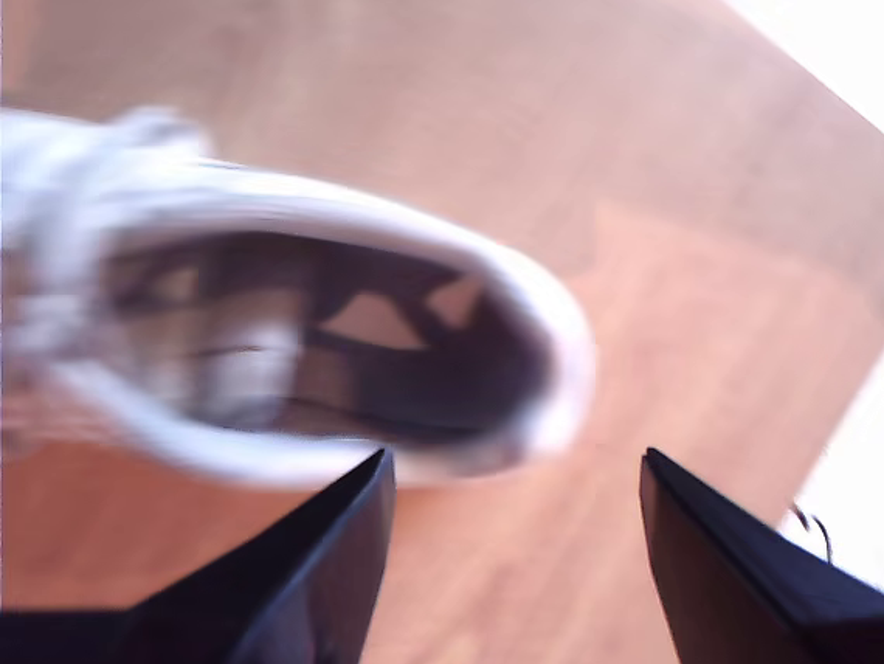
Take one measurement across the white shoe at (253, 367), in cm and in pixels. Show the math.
Real span: about 8.0 cm
Edge pixels: (213, 473), (324, 184)
Span in the image = sqrt((324 - 213)^2 + (473 - 184)^2) = 310 px
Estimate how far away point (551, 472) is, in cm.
27.4
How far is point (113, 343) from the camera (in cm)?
17.0
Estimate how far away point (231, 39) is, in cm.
25.8
